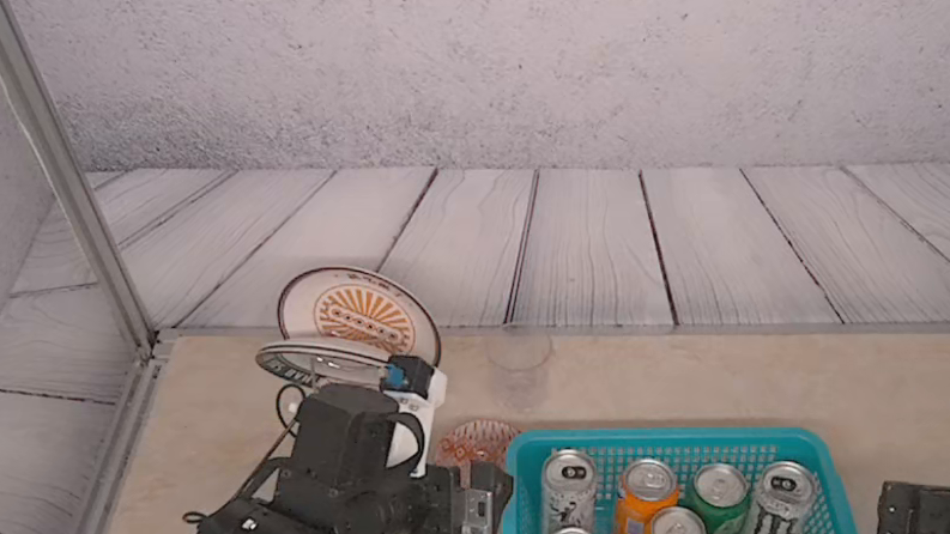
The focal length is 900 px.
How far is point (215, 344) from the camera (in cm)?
124.7
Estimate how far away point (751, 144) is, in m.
1.049
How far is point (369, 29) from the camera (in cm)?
95.0
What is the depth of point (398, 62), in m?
0.980
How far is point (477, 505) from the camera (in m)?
0.702
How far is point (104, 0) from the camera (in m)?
0.925
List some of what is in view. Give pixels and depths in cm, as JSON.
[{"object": "clear glass cup", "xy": [524, 356], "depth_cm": 112.6}]
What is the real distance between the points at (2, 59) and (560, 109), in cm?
58.7
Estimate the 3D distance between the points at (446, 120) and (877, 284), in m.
0.618
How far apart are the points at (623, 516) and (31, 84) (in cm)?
78.3
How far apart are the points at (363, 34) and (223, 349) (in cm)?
50.3
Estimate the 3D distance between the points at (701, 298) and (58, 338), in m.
0.812
